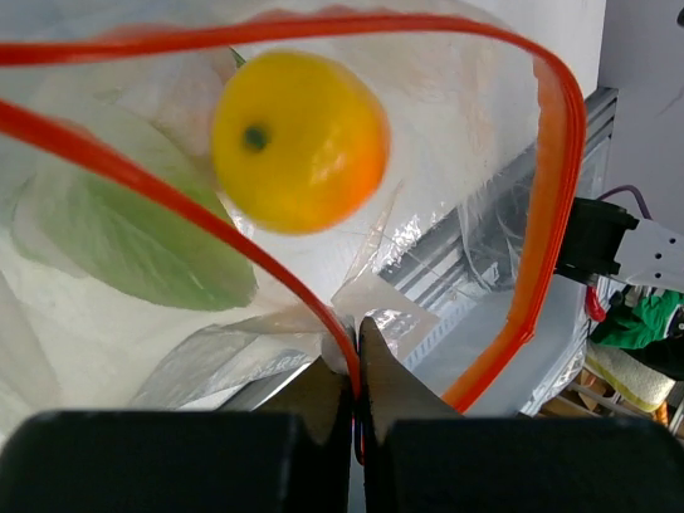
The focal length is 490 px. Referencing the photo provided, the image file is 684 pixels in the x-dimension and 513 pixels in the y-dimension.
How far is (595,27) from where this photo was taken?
1.997ft

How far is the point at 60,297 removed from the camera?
0.827 ft

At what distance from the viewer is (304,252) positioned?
37.4 centimetres

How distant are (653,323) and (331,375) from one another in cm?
156.6

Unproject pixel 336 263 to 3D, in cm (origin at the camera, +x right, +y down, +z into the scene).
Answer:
(-0.5, 0.5, 40.4)

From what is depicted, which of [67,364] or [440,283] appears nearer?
[67,364]

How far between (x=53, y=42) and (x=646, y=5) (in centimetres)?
71.3

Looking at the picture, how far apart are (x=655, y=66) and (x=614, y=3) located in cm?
10.4

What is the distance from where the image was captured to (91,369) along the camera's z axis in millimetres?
279

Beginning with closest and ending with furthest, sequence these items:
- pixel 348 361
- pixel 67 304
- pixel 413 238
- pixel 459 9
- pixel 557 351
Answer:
pixel 348 361, pixel 67 304, pixel 459 9, pixel 413 238, pixel 557 351

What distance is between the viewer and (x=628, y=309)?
1.387 meters

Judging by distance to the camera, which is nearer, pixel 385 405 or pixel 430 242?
pixel 385 405

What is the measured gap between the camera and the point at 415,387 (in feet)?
0.296

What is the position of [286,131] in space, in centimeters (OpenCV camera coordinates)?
(-1.9, -4.2, 16.3)

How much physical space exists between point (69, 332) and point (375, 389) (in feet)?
0.758

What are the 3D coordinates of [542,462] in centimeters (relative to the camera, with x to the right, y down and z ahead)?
(1.3, 1.3, 3.1)

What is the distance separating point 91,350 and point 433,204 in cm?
31.9

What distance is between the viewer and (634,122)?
0.727m

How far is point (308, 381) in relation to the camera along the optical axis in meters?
0.095

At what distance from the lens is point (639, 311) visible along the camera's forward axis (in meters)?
1.360

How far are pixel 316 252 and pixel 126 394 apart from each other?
16.5 cm

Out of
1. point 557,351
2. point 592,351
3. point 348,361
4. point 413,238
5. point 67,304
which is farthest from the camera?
point 592,351
